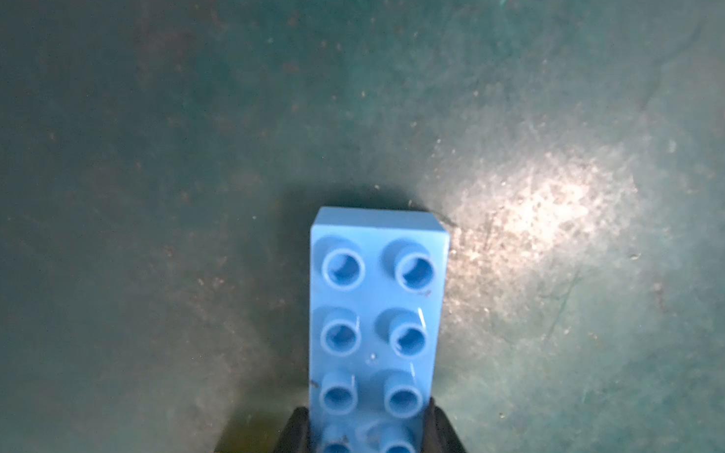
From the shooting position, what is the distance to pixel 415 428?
8.7 cm

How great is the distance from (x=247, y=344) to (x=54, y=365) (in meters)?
0.060

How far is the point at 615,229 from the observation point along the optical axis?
0.090m

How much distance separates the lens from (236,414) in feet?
0.342

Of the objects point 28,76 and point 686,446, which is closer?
point 28,76

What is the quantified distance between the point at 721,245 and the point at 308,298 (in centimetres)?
11.7

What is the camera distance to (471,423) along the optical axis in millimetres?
105

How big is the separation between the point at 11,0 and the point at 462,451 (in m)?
0.141

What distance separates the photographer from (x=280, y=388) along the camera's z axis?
102 mm

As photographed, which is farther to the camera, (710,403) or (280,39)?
(710,403)

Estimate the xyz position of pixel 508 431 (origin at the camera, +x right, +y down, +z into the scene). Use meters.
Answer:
(0.048, 0.064, 0.106)

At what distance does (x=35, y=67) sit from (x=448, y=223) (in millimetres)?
107

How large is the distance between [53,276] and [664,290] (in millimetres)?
175

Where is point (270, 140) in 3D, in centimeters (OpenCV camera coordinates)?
(-2.3, -2.0, 8.5)

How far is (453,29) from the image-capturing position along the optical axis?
79 mm

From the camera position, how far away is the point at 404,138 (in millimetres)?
85

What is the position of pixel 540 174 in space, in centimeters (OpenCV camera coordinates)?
(4.7, -1.3, 8.7)

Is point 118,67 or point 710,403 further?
point 710,403

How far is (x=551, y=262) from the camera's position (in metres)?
0.093

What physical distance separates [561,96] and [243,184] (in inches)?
3.25

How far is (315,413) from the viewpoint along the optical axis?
0.086 metres
